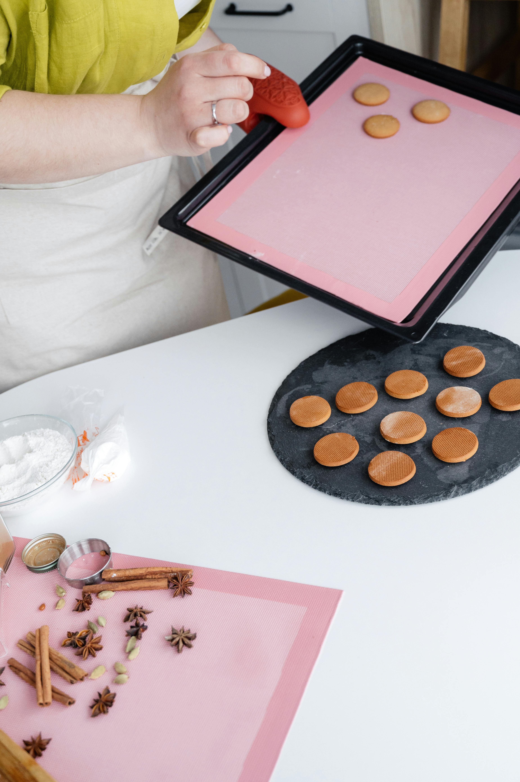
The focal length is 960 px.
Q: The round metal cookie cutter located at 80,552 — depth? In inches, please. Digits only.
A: 37.6
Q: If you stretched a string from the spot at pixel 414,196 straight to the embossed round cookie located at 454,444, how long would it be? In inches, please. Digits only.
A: 11.8
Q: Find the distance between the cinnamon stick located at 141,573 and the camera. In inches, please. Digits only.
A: 36.0
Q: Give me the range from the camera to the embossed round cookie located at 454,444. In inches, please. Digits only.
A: 36.5
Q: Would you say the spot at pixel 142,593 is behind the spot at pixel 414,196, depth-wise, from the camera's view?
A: No.
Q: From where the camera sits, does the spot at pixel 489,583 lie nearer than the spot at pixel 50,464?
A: Yes.
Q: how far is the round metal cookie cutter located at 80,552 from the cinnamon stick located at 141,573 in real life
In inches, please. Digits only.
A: 3.1
